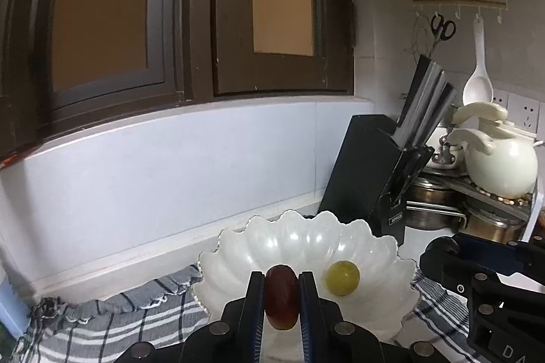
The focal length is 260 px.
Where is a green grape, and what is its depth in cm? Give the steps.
Location: (343, 278)
Endpoints: (323, 278), (360, 278)
Span in pixels = 360 − 323 = 37 px
Physical span ≈ 5.1 cm
Distance = focal length × physical span / span in pixels = 260 × 5.1 / 37 = 35.8 cm
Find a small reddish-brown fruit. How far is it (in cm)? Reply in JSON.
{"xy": [280, 297], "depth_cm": 11.2}
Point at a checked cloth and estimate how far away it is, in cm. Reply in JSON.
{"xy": [85, 331], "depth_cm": 27.1}
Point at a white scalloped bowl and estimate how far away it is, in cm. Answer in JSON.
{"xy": [242, 247], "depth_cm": 40.3}
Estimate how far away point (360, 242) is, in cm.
40.2
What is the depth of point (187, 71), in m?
0.386
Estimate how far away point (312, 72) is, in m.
0.510
